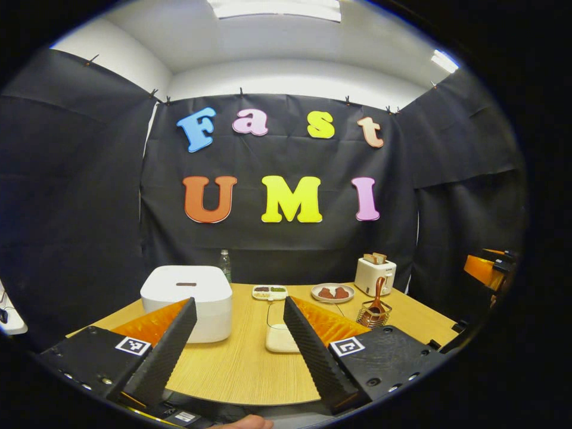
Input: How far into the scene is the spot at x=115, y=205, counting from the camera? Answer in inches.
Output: ~26.8 in
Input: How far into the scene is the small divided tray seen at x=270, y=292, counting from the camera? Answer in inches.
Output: ~30.0 in
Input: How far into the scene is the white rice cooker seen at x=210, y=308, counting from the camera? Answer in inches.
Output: ~13.1 in
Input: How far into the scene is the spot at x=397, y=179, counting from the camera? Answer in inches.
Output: ~41.2 in
